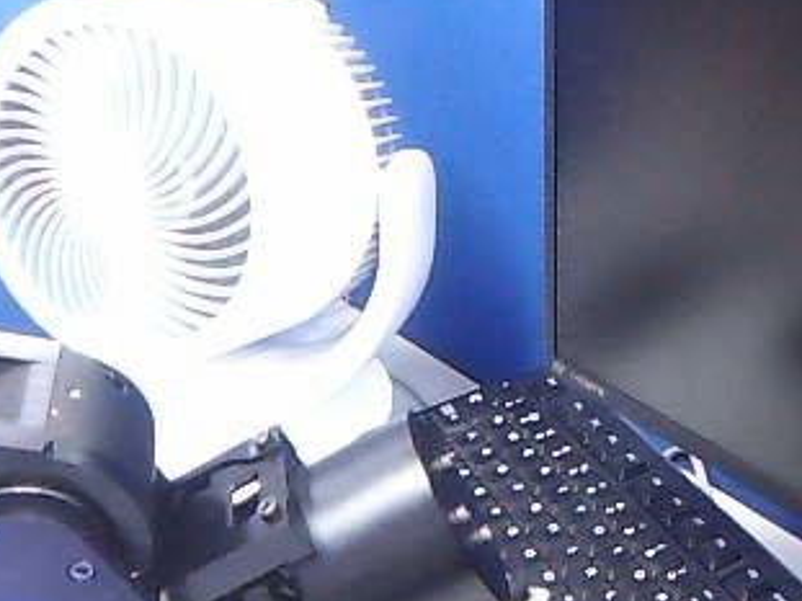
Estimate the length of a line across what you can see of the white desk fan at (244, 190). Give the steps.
True size ≈ 22.4 cm
Opposite edges: (36, 322), (385, 102)
Size in pixels = √((385 - 36)² + (322 - 102)²) = 413 px
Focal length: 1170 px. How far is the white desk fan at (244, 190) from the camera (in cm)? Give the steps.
Depth = focal length × true size / size in pixels = 1170 × 22.4 / 413 = 63.5 cm
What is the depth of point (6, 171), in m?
0.617
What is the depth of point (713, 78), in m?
0.410
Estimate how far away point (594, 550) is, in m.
0.593
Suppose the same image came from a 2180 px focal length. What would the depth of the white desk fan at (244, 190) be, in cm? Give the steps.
Depth = focal length × true size / size in pixels = 2180 × 22.4 / 413 = 118.2 cm
